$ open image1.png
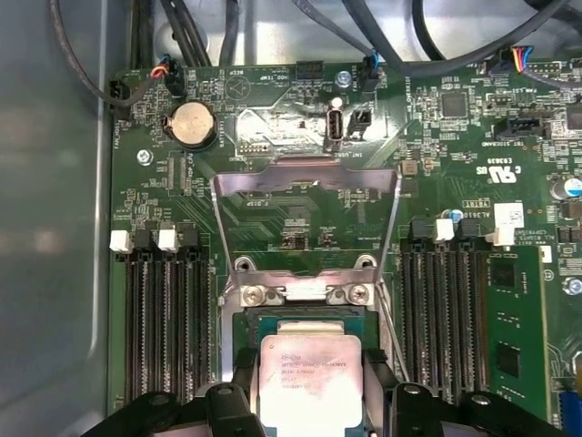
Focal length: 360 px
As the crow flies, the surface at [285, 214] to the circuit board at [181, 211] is 1.9 in.
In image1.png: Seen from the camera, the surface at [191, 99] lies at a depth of 6.8 in.
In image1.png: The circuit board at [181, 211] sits 6.6 in from the camera.
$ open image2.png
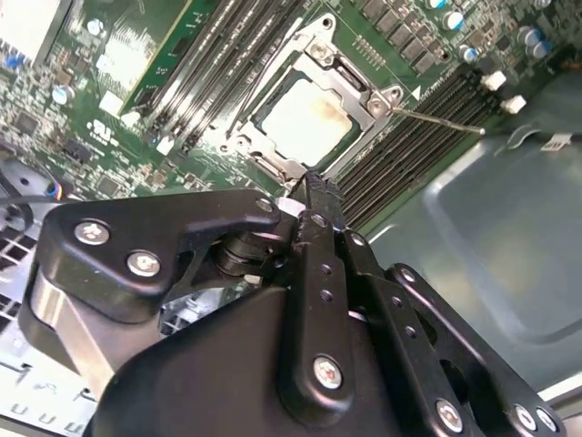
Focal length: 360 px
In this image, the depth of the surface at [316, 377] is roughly 2.4 in.
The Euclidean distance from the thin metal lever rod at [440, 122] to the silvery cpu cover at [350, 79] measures 2.5 in.
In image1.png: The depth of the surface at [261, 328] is 6.1 in.
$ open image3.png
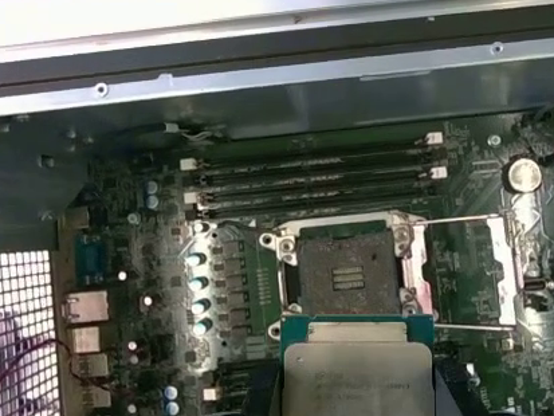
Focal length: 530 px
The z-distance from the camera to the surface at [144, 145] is 12.8 in.
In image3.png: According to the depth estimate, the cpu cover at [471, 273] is 12.5 in from the camera.
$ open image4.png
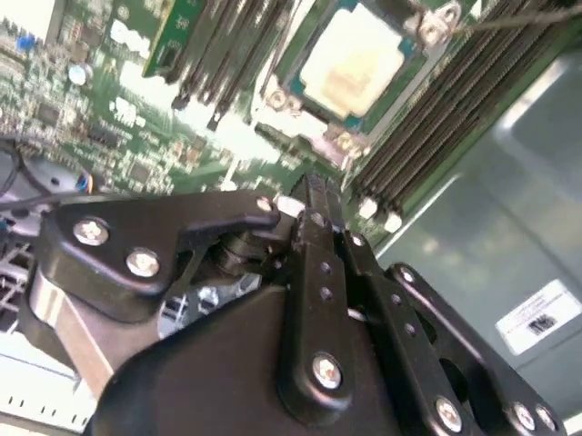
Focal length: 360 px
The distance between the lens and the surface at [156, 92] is 7.8 in.
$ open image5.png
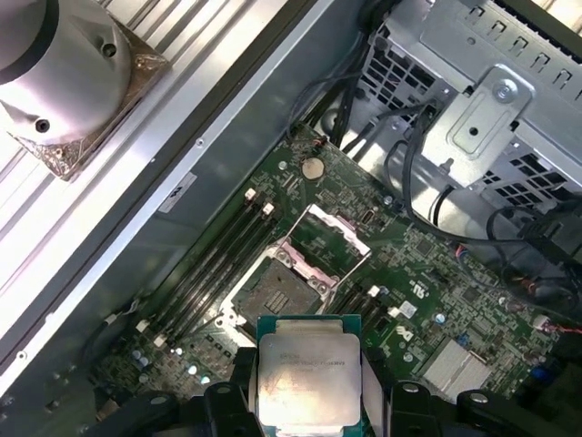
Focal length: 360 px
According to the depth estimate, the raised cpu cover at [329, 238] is 12.9 in from the camera.
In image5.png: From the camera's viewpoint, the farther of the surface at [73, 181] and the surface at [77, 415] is the surface at [73, 181].
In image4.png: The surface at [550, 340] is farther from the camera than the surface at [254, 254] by 0.8 in.
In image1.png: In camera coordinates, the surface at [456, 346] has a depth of 6.2 in.
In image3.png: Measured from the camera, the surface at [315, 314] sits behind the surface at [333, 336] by 6.4 in.
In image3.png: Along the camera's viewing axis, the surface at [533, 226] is 12.4 in out.
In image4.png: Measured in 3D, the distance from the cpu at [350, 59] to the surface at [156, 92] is 4.2 in.
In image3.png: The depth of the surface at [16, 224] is 10.4 in.
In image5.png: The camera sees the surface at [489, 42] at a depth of 10.0 in.
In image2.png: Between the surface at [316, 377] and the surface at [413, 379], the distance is 0.9 in.
